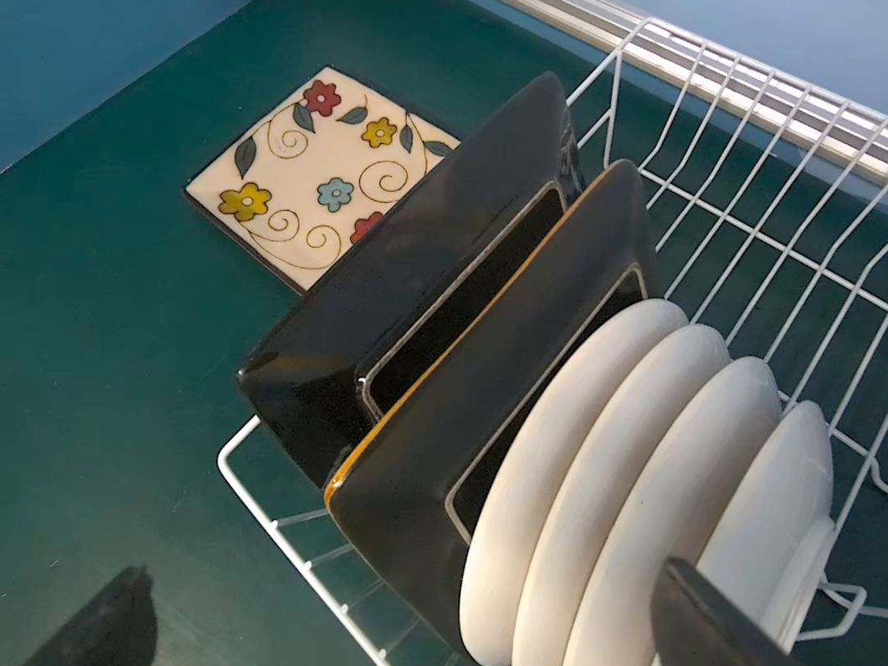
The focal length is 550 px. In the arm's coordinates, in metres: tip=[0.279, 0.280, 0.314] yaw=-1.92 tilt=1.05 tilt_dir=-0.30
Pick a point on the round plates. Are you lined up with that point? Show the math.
Round plates: pixel (604, 474)
Going straight down, the gripper lands at: (422, 629)
Gap right in the image ≈ 0.076 m
Gap up in the image ≈ 0.047 m
Image right, in the arm's axes = (cos(yaw), sin(yaw)) = (cos(-1.92), sin(-1.92)) = (-0.342, -0.940)
Image up, in the arm's axes = (-sin(yaw), cos(yaw)) = (0.940, -0.342)
Move = gap right · image right + gap up · image up = 0.076 · (-0.342, -0.940) + 0.047 · (0.940, -0.342) = (0.018, -0.088) m
New position = tip + move = (0.279, 0.280) + (0.018, -0.088) = (0.297, 0.192) m
Distance to move = √(0.018² + (-0.088)²) = 0.090 m
Lined up (within 0.02 m)? 0.090 ≥ 0.02, so no
